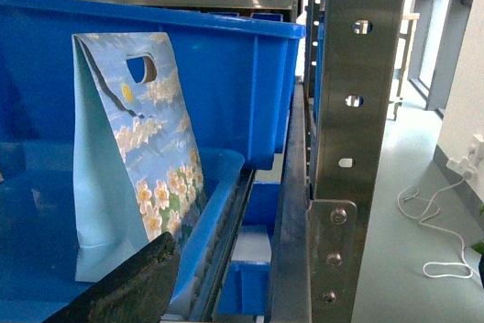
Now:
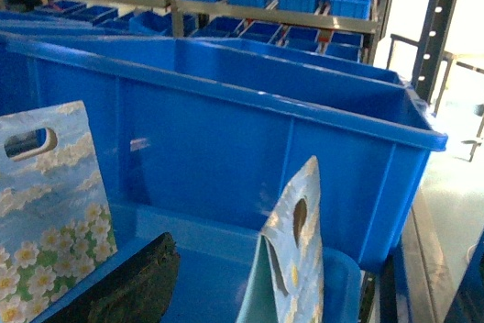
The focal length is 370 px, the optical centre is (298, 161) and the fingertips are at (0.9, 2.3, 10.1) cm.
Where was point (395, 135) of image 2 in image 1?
[254, 27]
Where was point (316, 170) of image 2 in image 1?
[167, 43]
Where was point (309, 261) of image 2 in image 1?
[167, 117]
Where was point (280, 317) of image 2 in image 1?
[112, 120]
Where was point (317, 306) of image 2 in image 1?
[189, 169]
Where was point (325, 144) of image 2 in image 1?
[199, 50]
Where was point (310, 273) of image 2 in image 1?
[173, 132]
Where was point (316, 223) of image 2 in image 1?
[176, 94]
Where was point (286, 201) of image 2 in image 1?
[117, 39]
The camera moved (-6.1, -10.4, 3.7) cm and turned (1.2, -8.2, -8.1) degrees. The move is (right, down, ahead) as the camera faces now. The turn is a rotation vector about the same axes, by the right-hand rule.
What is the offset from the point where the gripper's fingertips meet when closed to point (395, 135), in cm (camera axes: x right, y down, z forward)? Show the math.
In image 1: (254, 27)
Lens distortion: small
Without the rotation = (254, 27) rotated by (-1.2, 8.2, 8.1) degrees = (326, 35)
Parallax in y = 35 - 135 = -100 px
Pixels from centre = 35 - 161 = -126 px
Depth = (focal length * move down - pixels from centre * move ahead) / parallax = (370 * (-10.4) - (-126) * 3.7) / (-100) = (-3848 - (-466.2)) / (-100) = -3381.8 / (-100) = 33.8 cm
Right of the camera = (x - centre x) * depth / focal length = (395 - 298) * 33.8 / 370 = 8.9 cm
Down from the camera = (y - centre y) * depth / focal length = (135 - 161) * 33.8 / 370 = -2.4 cm
Offset = (right, down, depth) - fingertips = (8.9, -2.4, 33.8) - (0.9, 2.3, 10.1) = (8.0, -4.7, 23.7) cm
If I closed now, would that point be between the fingertips? no
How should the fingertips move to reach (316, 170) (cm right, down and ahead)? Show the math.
In image 1: (167, 43)
Lens distortion: small
Without the rotation = (167, 43) rotated by (-1.2, 8.2, 8.1) degrees = (241, 43)
Parallax in y = 43 - 170 = -127 px
Pixels from centre = 43 - 161 = -118 px
Depth = (focal length * move down - pixels from centre * move ahead) / parallax = (370 * (-10.4) - (-118) * 3.7) / (-127) = (-3848 - (-436.6)) / (-127) = -3411.4 / (-127) = 26.9 cm
Right of the camera = (x - centre x) * depth / focal length = (316 - 298) * 26.9 / 370 = 1.3 cm
Down from the camera = (y - centre y) * depth / focal length = (170 - 161) * 26.9 / 370 = 0.7 cm
Offset = (right, down, depth) - fingertips = (1.3, 0.7, 26.9) - (0.9, 2.3, 10.1) = (0.4, -1.6, 16.8) cm
If I closed now, would that point be between the fingertips? no
